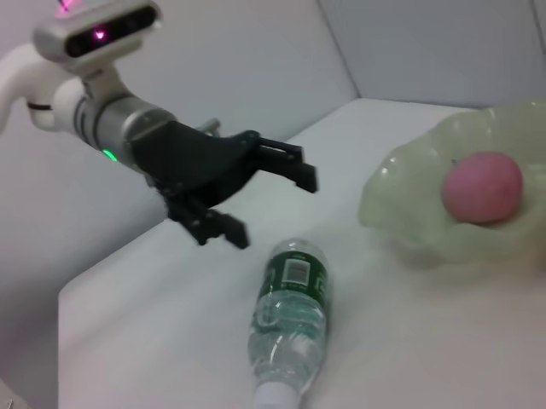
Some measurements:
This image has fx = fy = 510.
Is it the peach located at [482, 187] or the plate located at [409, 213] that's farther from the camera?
plate
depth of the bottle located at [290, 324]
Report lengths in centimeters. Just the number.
38.6
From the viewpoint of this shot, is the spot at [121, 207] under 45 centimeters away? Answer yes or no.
No
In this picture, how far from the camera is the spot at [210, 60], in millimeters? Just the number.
842
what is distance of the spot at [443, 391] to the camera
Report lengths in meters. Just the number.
0.337
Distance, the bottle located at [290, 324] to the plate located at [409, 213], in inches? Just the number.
7.2
